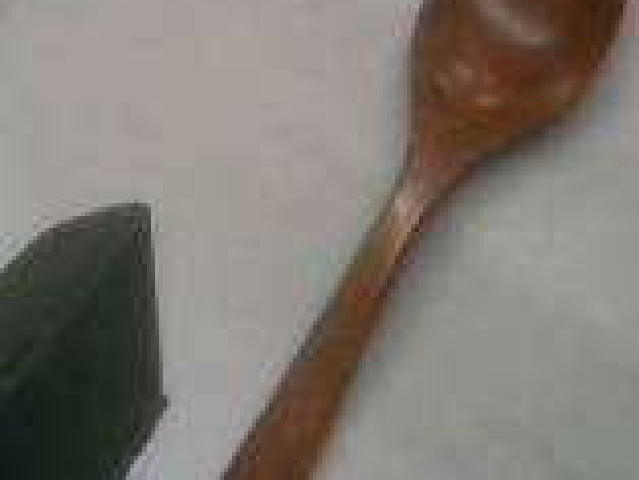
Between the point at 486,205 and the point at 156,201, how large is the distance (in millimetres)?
71

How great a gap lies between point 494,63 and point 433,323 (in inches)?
2.16

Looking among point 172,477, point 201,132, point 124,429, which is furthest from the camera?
point 201,132

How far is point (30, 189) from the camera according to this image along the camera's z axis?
0.20m

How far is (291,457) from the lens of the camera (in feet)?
0.53

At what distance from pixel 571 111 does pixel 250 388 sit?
0.292 ft

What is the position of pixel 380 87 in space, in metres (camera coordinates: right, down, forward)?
(0.014, -0.034, 0.198)

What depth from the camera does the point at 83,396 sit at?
81 millimetres

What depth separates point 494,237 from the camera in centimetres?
17.9

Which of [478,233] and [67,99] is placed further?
[67,99]

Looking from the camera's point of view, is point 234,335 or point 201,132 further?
point 201,132

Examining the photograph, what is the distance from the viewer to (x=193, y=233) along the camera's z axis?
19.1 centimetres

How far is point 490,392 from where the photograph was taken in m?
0.17

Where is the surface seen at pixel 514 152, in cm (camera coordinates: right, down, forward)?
(4.2, -1.9, 18.6)

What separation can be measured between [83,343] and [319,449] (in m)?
0.09

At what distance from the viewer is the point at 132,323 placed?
0.09 metres

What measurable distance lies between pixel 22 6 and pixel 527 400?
0.16 metres

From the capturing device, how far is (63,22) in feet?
0.72

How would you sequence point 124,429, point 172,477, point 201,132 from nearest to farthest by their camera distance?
point 124,429, point 172,477, point 201,132

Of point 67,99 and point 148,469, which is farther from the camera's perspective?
point 67,99

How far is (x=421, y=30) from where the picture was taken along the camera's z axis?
7.42 inches

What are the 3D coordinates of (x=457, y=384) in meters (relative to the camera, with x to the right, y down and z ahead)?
(0.027, 0.027, 0.169)

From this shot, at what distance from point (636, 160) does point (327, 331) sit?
0.07 m
